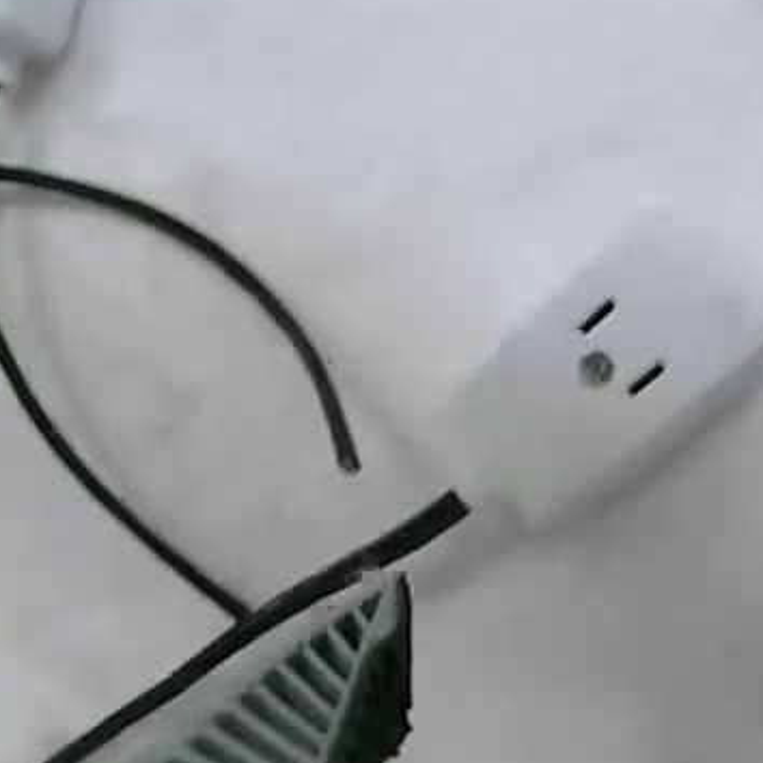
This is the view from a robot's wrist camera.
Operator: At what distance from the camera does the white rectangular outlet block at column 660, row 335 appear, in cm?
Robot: 14.7 centimeters.
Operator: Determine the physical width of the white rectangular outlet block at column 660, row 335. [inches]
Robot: That'd be about 1.2 inches.
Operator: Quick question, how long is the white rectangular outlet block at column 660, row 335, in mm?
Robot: Approximately 57 millimeters.
